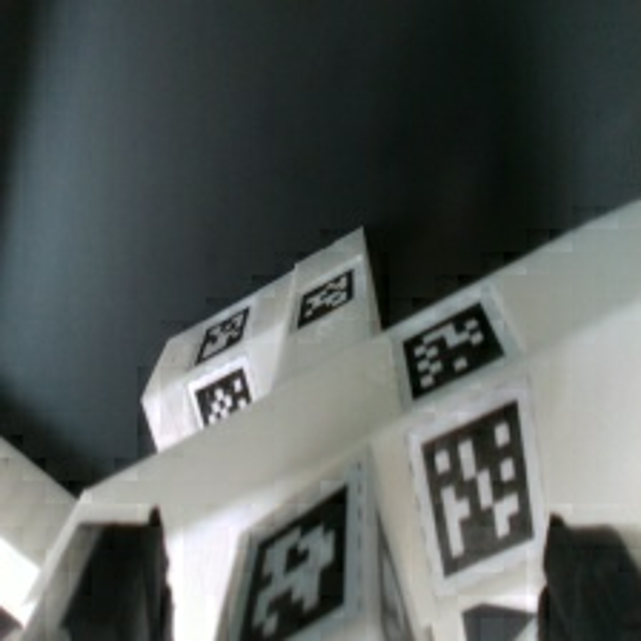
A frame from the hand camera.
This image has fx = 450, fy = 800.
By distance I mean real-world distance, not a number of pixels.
straight-line distance the spot at pixel <238, 393> to the spot at pixel <422, 299>: 80 mm.
estimated depth of the spot at pixel <18, 67>: 183 mm.
range to the spot at pixel <90, 213>: 193 mm.
depth at the spot at pixel <238, 393>: 170 mm.
the spot at pixel <422, 299> z-depth: 193 mm.
